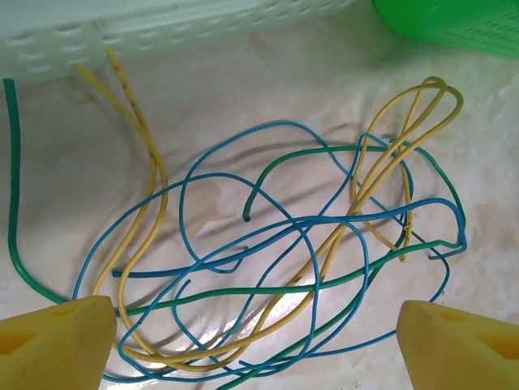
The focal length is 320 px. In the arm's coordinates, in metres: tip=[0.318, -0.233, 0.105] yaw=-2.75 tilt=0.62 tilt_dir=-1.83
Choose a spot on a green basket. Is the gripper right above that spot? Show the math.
Green basket: pixel (483, 26)
Going straight down, the gripper lands at: (196, 268)
Offset right in the picture: about 0.149 m
Offset up in the picture: about 0.134 m
Picture right, in the arm's axes = (cos(yaw), sin(yaw)) = (cos(-2.75), sin(-2.75)) = (-0.924, -0.382)
Picture up, in the arm's axes = (-sin(yaw), cos(yaw)) = (0.382, -0.924)
Move = offset right * picture right + offset up * picture up = 0.149 * (-0.924, -0.382) + 0.134 * (0.382, -0.924) = (-0.086, -0.181) m
Target = tip + move = (0.318, -0.233) + (-0.086, -0.181) = (0.232, -0.414) m
Distance to move = sqrt((-0.086)^2 + (-0.181)^2) = 0.200 m
Lined up (within 0.02 m)? 0.200 >= 0.02, so no
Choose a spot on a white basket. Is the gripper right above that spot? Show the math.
White basket: pixel (63, 34)
Going straight down, the gripper lands at: (196, 268)
Offset right in the picture: about -0.057 m
Offset up in the picture: about 0.088 m
Picture right, in the arm's axes = (cos(yaw), sin(yaw)) = (cos(-2.75), sin(-2.75)) = (-0.924, -0.382)
Picture up, in the arm's axes = (-sin(yaw), cos(yaw)) = (0.382, -0.924)
Move = offset right * picture right + offset up * picture up = -0.057 * (-0.924, -0.382) + 0.088 * (0.382, -0.924) = (0.086, -0.060) m
Target = tip + move = (0.318, -0.233) + (0.086, -0.060) = (0.404, -0.293) m
Distance to move = sqrt(0.086^2 + (-0.060)^2) = 0.105 m
Lined up (within 0.02 m)? 0.105 >= 0.02, so no
